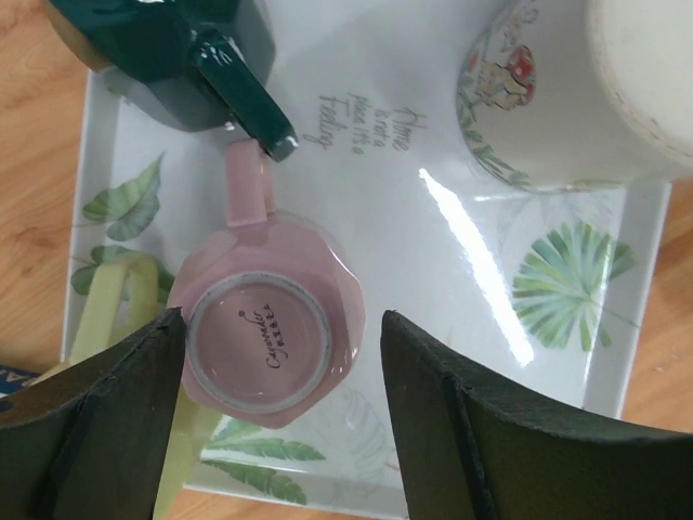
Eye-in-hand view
1. What is the true 3D distance from the pink mug near (266, 289) to the dark green mug near (187, 48)?
(A) 4.7 cm (B) 9.3 cm (C) 6.6 cm
B
2. Width of the handle near (219, 64) please. Use centimeters.
1.5 cm
3. Which lies at the greater depth: the handle near (219, 64) or the pink mug near (266, 289)?
(A) the handle (B) the pink mug
A
4. The leaf-print tray near (512, 268) and the handle near (219, 64): distance?
(A) 18.9 cm (B) 11.3 cm
A
